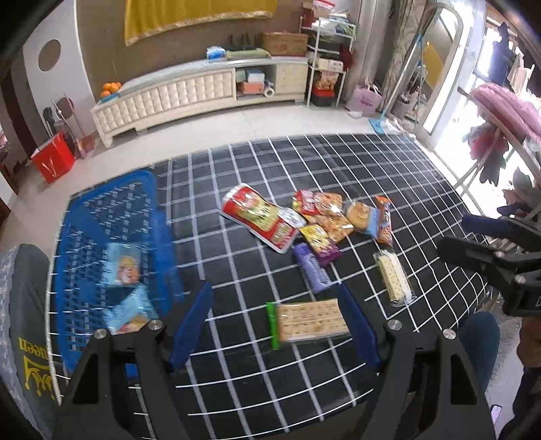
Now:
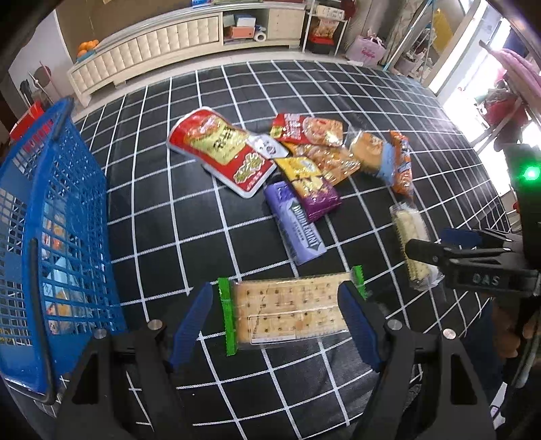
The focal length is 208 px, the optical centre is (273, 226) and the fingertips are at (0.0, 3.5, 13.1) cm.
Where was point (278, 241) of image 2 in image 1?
[302, 280]
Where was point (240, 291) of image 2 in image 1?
[280, 309]
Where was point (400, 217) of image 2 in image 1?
[382, 260]
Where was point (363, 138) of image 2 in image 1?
[356, 206]
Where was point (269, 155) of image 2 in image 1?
[294, 224]
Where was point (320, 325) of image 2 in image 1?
[330, 328]
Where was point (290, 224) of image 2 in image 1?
[309, 269]
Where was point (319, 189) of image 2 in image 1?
[326, 246]
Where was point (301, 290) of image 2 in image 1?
[317, 308]
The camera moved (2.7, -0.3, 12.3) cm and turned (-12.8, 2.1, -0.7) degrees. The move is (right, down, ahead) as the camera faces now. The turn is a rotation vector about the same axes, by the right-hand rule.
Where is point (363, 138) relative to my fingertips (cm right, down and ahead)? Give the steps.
Same point in image 1: (356, 206)
Lens distortion: too large to triangulate
Depth by eye ≈ 22.9 cm
Right of the camera ≈ 11.4 cm
Down from the camera ≈ -11.2 cm
From the fingertips = (right, down, depth) - fingertips = (11.4, -11.2, 22.9) - (0.0, 3.5, 13.1) = (11.4, -14.7, 9.8) cm
Between the fingers? no
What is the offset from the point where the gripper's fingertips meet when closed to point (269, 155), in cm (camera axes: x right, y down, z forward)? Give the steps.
Same point in image 1: (294, 224)
Lens distortion: too large to triangulate
Depth by eye ≈ 22.5 cm
Right of the camera ≈ -0.5 cm
Down from the camera ≈ -8.1 cm
From the fingertips = (right, down, depth) - fingertips = (-0.5, -8.1, 22.5) - (0.0, 3.5, 13.1) = (-0.5, -11.6, 9.4) cm
Between the fingers? no
